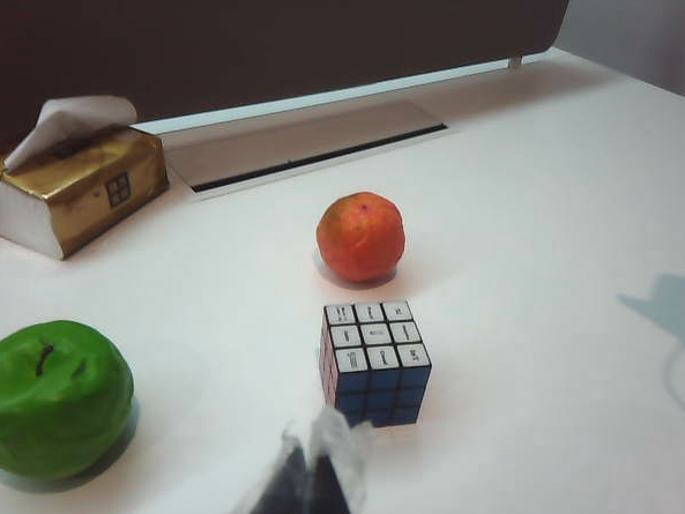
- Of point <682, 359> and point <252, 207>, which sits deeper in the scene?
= point <252, 207>
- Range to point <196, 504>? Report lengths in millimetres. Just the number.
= 290
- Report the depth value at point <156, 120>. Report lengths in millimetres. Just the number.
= 628
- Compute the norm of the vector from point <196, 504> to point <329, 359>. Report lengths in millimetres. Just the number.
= 107
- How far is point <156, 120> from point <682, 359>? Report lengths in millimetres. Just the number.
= 586
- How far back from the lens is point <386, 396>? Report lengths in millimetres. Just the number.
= 317
